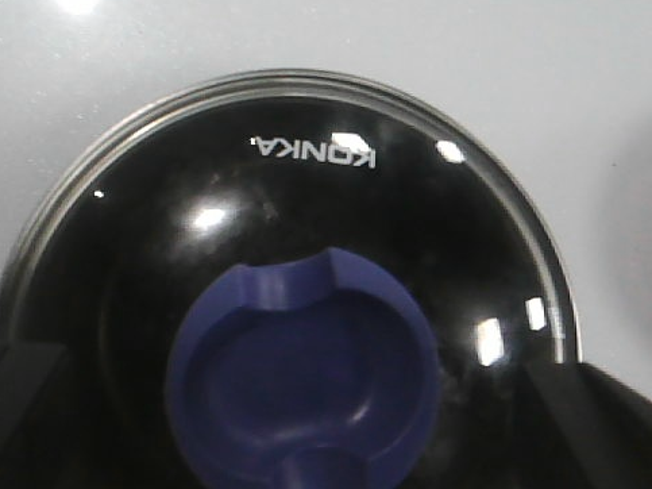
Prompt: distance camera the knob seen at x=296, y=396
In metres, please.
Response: about 0.148 m

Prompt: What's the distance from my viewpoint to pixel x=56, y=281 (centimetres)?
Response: about 18.8 cm

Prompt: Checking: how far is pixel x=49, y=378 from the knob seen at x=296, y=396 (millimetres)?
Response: about 63 mm

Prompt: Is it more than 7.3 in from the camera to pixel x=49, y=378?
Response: nope

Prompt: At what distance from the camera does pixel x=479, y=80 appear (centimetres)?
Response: about 29.8 cm

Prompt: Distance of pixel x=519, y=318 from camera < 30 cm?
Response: yep

